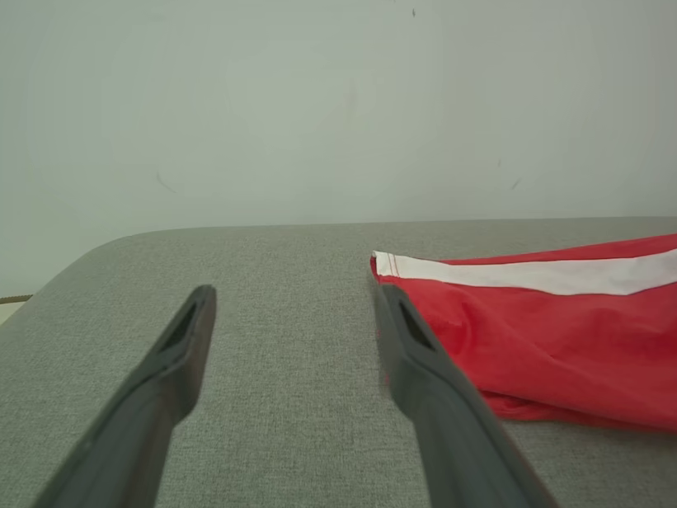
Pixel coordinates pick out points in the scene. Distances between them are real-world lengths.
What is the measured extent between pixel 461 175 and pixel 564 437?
0.473 meters

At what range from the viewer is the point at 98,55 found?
536 mm

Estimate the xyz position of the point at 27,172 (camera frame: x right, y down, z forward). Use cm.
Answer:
(-51.0, -13.5, 59.6)

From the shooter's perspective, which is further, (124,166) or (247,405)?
(124,166)

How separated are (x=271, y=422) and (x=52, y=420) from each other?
0.455 feet

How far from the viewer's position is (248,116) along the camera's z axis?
583 mm

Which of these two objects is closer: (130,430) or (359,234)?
(130,430)

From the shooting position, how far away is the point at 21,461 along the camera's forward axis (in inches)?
7.95

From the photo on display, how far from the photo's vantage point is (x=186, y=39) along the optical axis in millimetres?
536

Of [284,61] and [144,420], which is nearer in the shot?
[144,420]

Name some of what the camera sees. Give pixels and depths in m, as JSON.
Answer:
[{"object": "garment", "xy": [627, 343], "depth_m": 0.263}]

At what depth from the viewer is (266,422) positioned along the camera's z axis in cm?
22.6

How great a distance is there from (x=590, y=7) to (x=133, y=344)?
0.675 m

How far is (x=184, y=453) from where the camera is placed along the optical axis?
0.685ft

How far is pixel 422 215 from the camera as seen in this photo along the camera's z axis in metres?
0.658

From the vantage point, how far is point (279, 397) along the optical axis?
0.791 feet

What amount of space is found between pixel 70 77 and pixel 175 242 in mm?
342

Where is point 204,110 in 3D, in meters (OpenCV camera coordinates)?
(-0.198, -0.214, 0.575)
